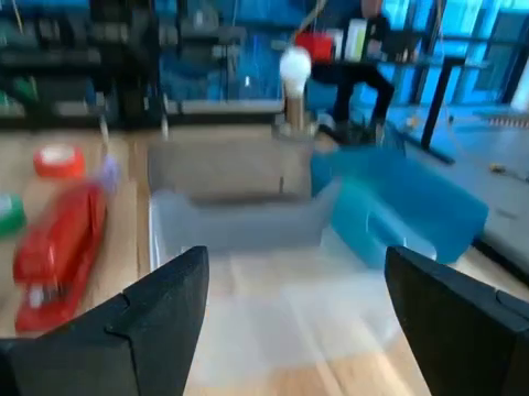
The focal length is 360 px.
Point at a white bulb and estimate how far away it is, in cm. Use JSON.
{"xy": [295, 62], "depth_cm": 65.1}
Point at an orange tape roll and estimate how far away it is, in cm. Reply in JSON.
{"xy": [57, 158], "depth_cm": 49.2}
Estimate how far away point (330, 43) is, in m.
2.298
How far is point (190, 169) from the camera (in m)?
0.446
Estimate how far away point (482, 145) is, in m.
3.516
